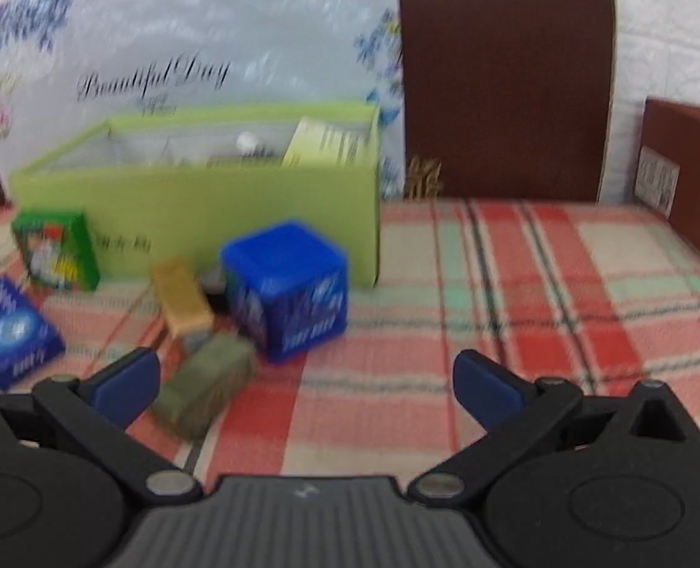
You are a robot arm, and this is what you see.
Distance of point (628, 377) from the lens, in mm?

approximately 229 mm

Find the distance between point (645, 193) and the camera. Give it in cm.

approximately 39.8 cm

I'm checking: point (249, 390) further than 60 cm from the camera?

no

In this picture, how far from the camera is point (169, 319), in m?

approximately 0.234 m

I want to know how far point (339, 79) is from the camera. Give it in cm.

approximately 37.7 cm

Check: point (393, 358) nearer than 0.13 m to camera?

no

